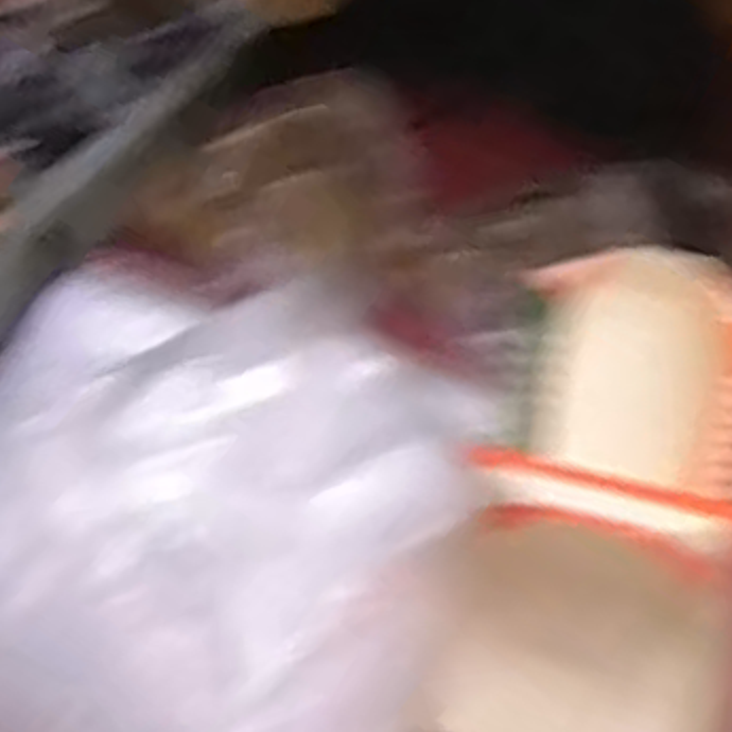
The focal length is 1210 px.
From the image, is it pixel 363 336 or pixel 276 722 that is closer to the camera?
pixel 276 722

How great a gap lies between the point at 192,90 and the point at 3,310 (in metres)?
0.200

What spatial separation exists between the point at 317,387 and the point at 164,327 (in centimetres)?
12.0

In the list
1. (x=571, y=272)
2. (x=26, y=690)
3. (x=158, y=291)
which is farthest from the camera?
(x=158, y=291)

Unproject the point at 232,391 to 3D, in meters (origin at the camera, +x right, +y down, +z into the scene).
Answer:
(-0.076, 0.014, 0.693)

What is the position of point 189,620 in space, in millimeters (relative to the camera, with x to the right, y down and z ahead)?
(-88, 125, 616)

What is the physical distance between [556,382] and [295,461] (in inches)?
7.14

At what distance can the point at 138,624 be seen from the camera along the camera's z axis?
613 mm

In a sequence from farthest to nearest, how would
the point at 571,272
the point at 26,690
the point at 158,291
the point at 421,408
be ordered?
1. the point at 158,291
2. the point at 421,408
3. the point at 26,690
4. the point at 571,272

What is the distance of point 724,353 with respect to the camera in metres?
0.532

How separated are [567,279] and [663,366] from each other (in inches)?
2.19

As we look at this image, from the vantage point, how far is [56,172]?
2.459ft

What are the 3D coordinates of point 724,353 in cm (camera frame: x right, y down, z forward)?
(15.6, -0.6, 53.2)

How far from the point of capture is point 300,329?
2.337 feet

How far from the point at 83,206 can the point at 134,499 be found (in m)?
0.199

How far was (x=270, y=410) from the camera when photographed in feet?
2.253

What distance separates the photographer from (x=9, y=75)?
0.728m

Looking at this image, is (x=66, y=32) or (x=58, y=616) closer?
(x=58, y=616)

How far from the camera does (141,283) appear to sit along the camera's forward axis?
0.776 metres

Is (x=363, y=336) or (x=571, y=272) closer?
(x=571, y=272)

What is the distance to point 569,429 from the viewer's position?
53.4cm

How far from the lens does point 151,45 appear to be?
79.6 cm

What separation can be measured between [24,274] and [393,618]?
307 millimetres
